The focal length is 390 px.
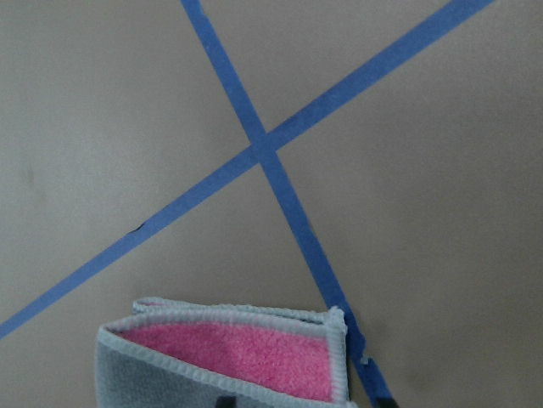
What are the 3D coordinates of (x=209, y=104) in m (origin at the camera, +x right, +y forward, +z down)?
(-0.033, 0.208, -0.052)

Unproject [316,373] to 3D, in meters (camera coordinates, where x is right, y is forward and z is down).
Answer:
(0.019, 0.166, 0.073)

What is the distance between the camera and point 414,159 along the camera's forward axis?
0.158 m

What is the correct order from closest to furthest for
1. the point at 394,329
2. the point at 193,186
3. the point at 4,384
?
1. the point at 394,329
2. the point at 193,186
3. the point at 4,384

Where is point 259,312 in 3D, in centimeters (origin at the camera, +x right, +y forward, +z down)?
(-0.6, 17.8, 5.0)

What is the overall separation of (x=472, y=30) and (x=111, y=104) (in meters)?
0.202

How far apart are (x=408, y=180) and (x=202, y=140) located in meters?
0.109

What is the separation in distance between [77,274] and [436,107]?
236 mm

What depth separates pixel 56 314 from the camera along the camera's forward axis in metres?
0.270

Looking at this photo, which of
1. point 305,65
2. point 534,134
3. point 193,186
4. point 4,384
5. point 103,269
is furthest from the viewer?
point 4,384

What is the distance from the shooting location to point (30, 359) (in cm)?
28.4

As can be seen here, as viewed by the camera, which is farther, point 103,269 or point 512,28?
point 103,269

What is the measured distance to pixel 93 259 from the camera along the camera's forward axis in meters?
0.252

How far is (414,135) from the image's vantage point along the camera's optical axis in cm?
15.8

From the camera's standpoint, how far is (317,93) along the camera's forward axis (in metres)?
0.178

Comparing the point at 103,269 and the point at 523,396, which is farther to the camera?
the point at 103,269

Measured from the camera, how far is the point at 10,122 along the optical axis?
0.301m

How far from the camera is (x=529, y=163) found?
0.139 metres

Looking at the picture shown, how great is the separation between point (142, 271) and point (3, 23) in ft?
0.793

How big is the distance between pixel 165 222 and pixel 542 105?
18.3cm

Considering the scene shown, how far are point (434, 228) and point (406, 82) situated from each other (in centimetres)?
6.0

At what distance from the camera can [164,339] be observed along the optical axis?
0.188 metres

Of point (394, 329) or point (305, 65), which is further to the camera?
point (305, 65)
